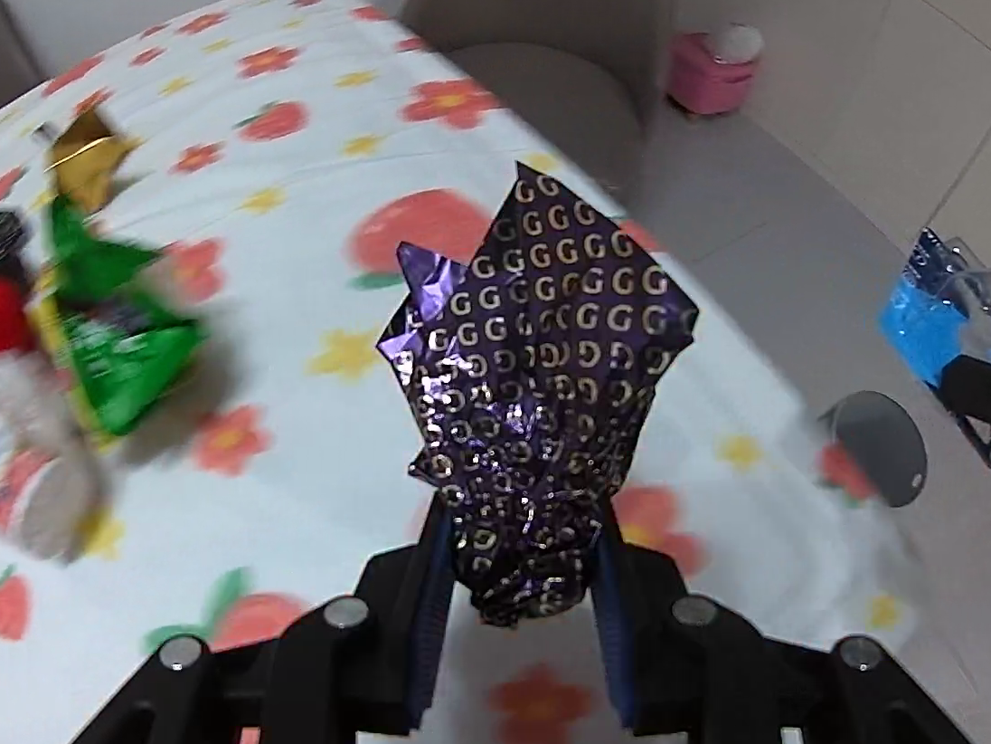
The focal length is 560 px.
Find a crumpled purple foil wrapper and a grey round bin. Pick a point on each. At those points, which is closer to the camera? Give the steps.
Crumpled purple foil wrapper: at (546, 365), depth ~ 10.0 cm
Grey round bin: at (876, 446), depth ~ 90.1 cm
Compare the depths: 10.0 < 90.1
Closer: crumpled purple foil wrapper
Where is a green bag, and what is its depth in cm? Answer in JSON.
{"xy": [112, 338], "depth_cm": 17.7}
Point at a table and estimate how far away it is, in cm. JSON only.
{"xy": [302, 166], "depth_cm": 30.3}
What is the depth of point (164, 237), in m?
0.267
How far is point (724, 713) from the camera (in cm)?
5.4
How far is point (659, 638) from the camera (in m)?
0.074
